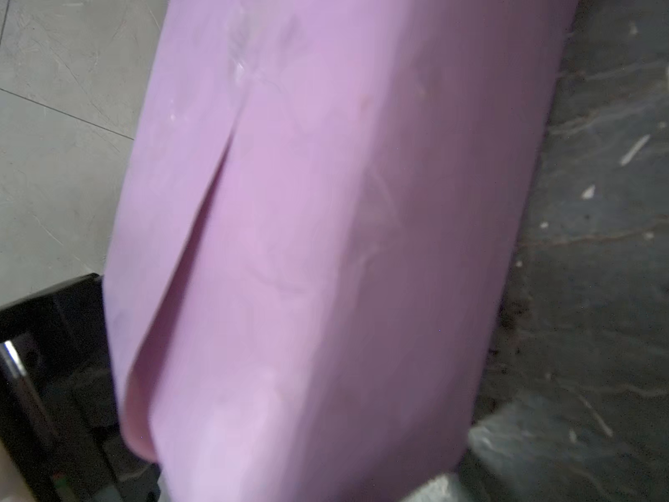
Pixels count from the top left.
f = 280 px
- sensor-to-spot at (41, 463) distance: 107 mm
- larger camera distance the spot at (154, 154) or the spot at (558, 461): the spot at (154, 154)
- deeper object, the spot at (550, 474) vs the spot at (128, 113): the spot at (128, 113)
